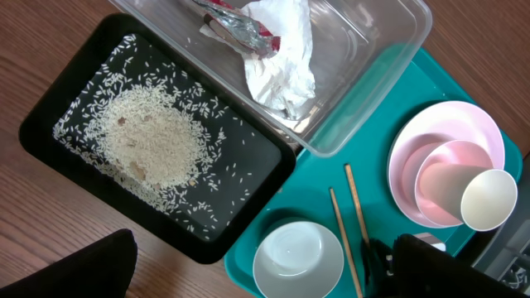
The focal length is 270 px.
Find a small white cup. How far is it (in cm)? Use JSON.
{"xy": [299, 257], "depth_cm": 38.9}
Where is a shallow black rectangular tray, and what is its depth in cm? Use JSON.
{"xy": [120, 25], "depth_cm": 31.5}
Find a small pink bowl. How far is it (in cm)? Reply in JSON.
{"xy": [460, 152], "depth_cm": 36.3}
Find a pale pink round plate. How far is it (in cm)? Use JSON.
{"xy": [453, 120], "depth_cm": 38.7}
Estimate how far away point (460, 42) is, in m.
0.39
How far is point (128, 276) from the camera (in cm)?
9.1
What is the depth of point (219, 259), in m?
0.36
